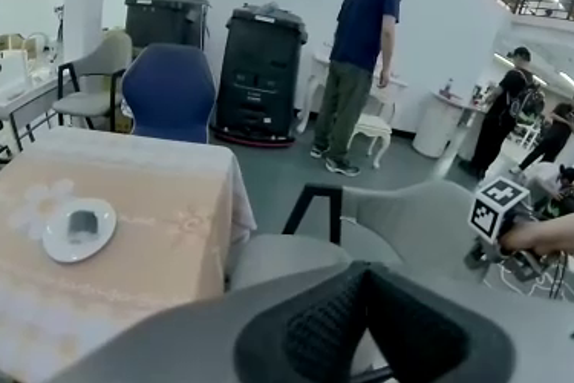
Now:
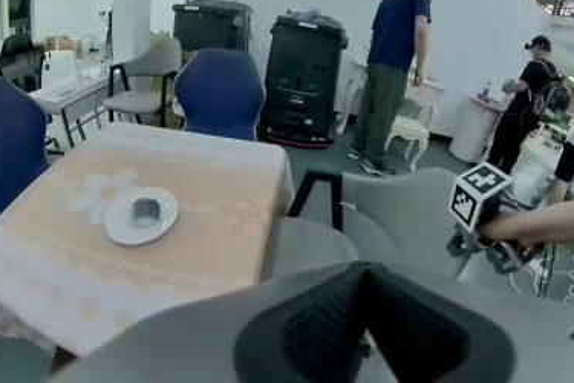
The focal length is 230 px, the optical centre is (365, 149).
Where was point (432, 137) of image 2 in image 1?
[394, 133]
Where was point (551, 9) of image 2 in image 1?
[512, 8]
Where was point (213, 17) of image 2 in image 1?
[166, 11]
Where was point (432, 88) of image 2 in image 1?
[394, 84]
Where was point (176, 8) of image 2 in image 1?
[129, 2]
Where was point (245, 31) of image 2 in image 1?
[200, 26]
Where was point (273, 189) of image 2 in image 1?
[216, 195]
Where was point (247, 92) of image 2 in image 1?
[198, 90]
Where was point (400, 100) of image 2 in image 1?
[365, 98]
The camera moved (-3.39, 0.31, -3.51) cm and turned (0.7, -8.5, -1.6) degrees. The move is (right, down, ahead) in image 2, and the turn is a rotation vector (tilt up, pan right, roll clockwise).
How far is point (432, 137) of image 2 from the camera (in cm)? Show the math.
Same point in image 1: (394, 133)
Lens distortion: small
Corrected for the turn = (394, 133) rotated by (-0.7, 8.5, 1.6) degrees = (430, 137)
Parallax in x = 430 - 432 = -2 px, too small to triangulate
Depth: about 290.2 cm
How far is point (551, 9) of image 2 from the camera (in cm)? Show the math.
Same point in image 1: (512, 8)
Lens distortion: too large to triangulate
Depth: about 366.8 cm
